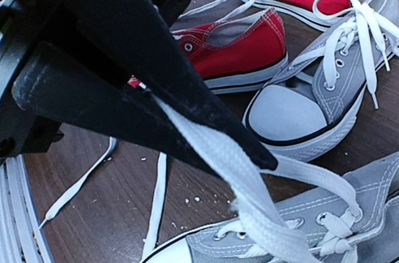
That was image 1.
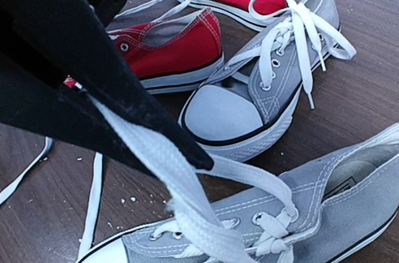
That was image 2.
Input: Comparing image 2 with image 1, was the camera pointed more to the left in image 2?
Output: no
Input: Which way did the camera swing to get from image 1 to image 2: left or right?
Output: right
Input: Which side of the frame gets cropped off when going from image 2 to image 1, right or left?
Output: right
